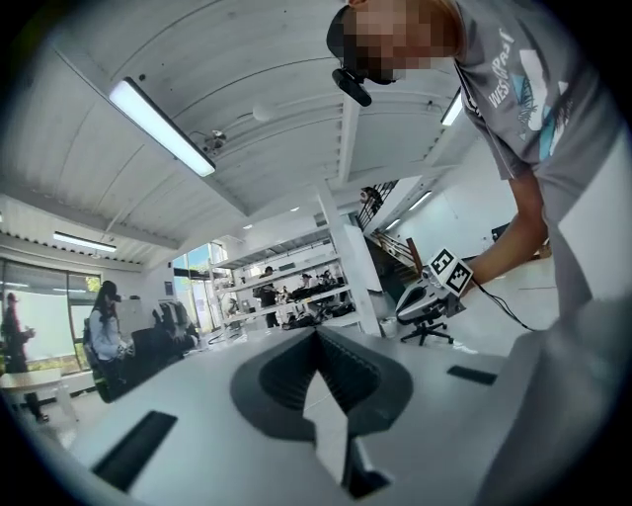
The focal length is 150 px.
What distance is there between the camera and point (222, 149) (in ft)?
4.726

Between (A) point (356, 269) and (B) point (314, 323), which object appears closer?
(B) point (314, 323)

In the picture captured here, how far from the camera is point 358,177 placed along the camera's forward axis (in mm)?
2833

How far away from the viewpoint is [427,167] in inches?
111.93

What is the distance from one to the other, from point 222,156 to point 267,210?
1387 mm

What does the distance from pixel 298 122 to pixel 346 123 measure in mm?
601

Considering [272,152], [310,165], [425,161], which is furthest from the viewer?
[425,161]

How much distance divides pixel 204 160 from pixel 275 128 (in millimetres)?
901

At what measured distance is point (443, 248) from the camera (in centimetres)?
27.9

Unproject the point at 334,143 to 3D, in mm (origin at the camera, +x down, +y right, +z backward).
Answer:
(-1678, 280, -1963)

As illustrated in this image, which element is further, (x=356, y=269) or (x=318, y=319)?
(x=356, y=269)

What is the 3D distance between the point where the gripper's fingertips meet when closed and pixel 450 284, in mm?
307

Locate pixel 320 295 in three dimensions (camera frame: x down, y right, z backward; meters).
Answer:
(0.546, 0.059, -1.902)

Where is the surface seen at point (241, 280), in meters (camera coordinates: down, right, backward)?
(0.512, -1.420, -2.640)

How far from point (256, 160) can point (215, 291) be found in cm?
208.4

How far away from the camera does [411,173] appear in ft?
9.369

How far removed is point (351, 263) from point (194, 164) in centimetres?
256.7

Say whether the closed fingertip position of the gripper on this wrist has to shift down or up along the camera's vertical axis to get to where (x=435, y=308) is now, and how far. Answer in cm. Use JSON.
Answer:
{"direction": "down", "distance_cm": 7.6}

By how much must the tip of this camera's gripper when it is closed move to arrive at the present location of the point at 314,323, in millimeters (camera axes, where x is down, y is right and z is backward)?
(950, -28, -1890)

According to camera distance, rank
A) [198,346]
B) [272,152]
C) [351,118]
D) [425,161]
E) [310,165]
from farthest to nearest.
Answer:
[198,346] > [425,161] > [310,165] > [272,152] > [351,118]

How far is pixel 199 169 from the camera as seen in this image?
1199 mm

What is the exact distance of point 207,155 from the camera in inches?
55.53

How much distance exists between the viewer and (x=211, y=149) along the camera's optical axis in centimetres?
136.4

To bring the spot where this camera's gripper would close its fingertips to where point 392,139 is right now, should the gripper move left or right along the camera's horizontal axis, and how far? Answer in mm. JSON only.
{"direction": "right", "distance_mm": 1334}

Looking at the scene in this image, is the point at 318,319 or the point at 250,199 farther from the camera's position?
the point at 250,199

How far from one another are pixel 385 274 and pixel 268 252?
1839 mm

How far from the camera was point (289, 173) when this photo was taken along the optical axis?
233.8cm
